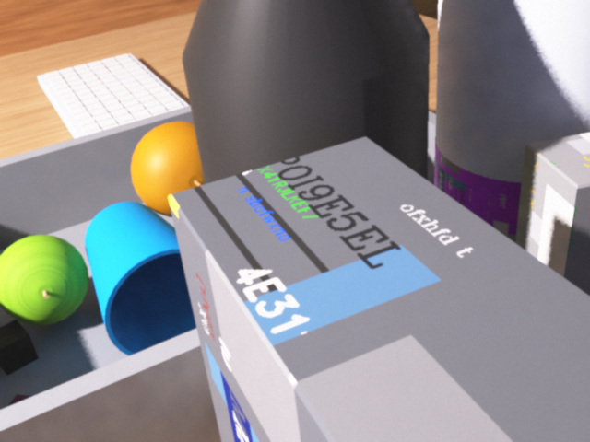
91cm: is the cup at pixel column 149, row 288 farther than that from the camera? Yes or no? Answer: No.
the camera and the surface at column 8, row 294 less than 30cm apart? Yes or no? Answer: No.
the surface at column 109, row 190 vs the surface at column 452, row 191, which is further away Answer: The surface at column 109, row 190.
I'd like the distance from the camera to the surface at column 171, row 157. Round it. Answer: 47cm.
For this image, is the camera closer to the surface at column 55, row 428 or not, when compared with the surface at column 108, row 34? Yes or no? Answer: Yes.
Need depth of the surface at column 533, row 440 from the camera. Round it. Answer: 11cm.
